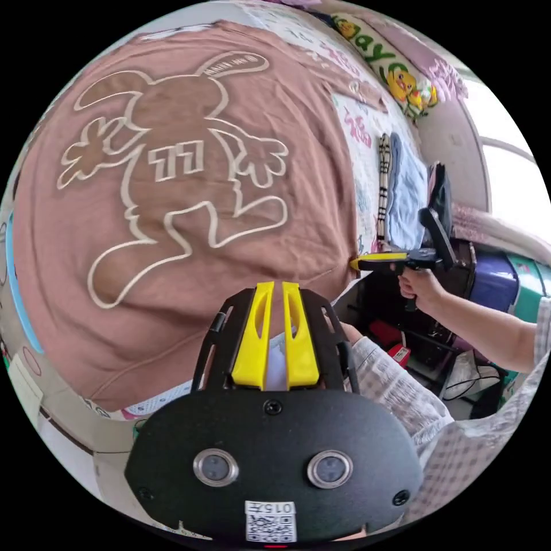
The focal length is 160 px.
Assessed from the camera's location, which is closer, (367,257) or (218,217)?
(218,217)

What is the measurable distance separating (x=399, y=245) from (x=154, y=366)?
1.989 ft

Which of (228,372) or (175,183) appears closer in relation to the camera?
(228,372)

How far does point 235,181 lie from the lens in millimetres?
157

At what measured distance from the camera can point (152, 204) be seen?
120 mm

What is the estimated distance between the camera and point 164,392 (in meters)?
0.16

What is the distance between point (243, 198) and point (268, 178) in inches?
1.78

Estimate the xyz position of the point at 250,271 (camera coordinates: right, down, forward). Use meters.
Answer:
(-0.032, -0.011, 0.192)

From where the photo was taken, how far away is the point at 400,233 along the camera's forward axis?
38.8 cm

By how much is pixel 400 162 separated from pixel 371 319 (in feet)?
3.36

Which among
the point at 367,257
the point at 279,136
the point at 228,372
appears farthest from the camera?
the point at 367,257

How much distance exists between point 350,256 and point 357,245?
28 millimetres

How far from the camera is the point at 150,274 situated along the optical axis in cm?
13.5

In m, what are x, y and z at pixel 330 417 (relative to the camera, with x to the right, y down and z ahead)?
(0.018, 0.046, 0.041)

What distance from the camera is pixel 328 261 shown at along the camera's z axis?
253 mm

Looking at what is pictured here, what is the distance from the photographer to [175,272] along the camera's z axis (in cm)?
14.9

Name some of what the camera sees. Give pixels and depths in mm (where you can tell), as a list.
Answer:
- brown long sleeve [183,189]: 132 mm
- printed pillow [396,69]

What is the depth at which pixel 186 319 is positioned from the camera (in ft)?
0.53
